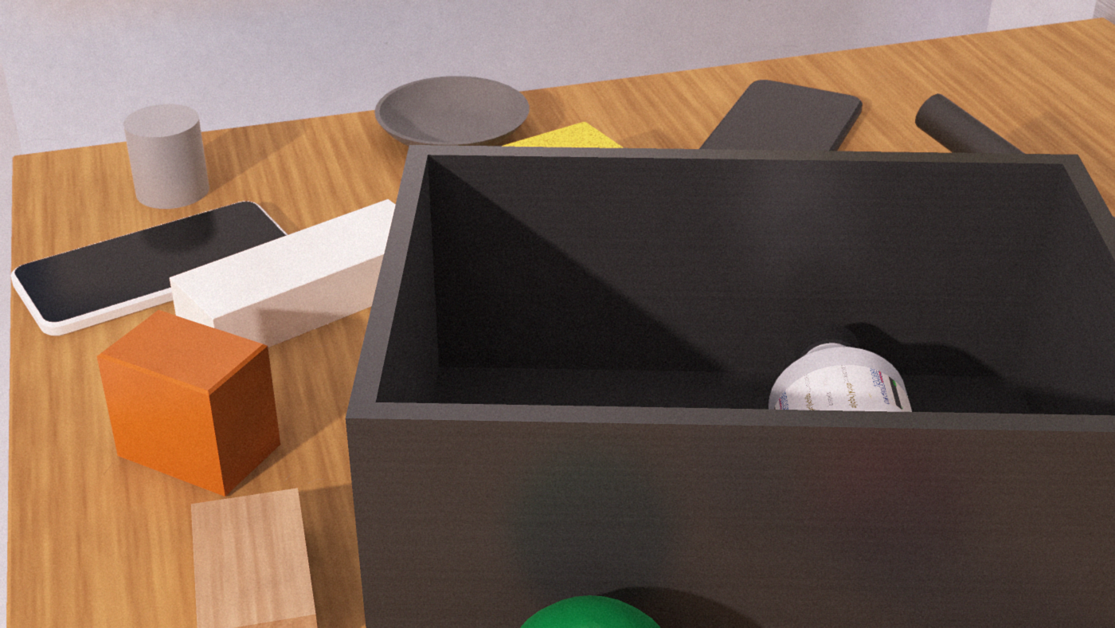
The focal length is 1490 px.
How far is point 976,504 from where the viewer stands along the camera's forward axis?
0.520m

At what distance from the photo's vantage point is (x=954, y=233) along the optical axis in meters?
0.679

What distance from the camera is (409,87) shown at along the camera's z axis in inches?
37.65

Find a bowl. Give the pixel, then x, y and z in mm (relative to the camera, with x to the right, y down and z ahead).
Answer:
[451, 111], at (-68, -130, 959)

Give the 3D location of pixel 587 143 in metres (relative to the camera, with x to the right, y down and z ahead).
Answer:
(0.017, -0.097, 0.848)

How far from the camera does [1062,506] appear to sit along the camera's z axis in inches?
20.45

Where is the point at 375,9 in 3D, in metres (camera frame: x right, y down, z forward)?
(-0.137, -0.229, 1.120)

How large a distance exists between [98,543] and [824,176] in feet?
1.159

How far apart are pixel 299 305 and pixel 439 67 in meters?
0.455

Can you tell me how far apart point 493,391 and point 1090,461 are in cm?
29.6

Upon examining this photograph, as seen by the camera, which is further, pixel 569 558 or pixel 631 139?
pixel 631 139

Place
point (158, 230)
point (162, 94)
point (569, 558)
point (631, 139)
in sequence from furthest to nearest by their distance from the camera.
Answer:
point (162, 94) > point (631, 139) > point (158, 230) > point (569, 558)

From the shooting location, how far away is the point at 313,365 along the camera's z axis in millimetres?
735

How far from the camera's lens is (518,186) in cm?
67.2

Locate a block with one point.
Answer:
[190, 401]

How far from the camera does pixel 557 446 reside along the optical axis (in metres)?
0.510

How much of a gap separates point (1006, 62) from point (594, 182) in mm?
483

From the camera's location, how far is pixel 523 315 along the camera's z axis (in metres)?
0.711

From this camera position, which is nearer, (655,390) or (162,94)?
(655,390)
